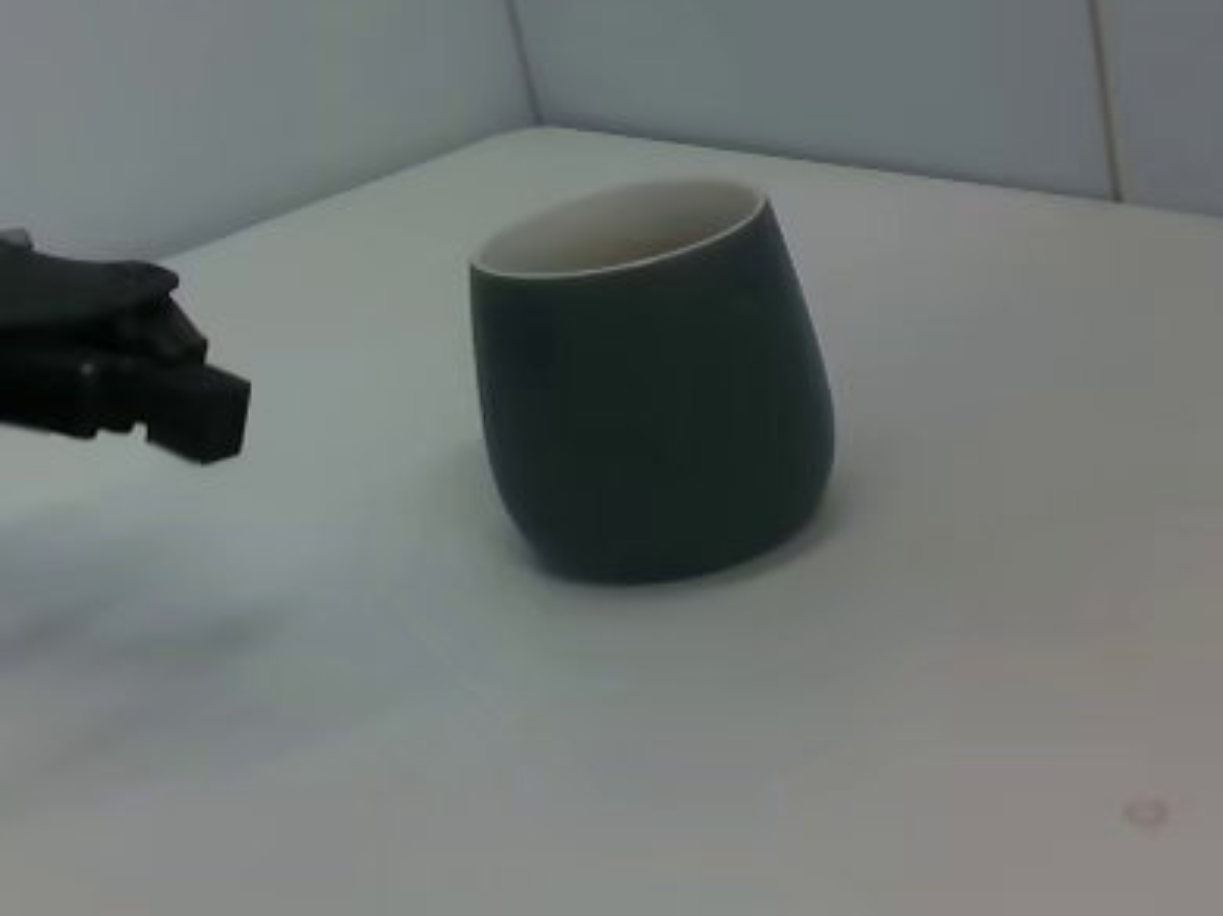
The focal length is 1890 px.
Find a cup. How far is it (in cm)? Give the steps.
Pixel: (653, 390)
Opposite edges: (483, 416), (818, 349)
Apparent span = √((818 − 483)² + (416 − 349)²) = 342 px
Real span ≈ 9.0 cm
Distance from the camera = focal length × real span / apparent span = 1890 × 9.0 / 342 = 49.7 cm
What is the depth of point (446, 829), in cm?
41.4
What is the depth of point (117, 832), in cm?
44.6
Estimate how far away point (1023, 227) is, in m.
0.681
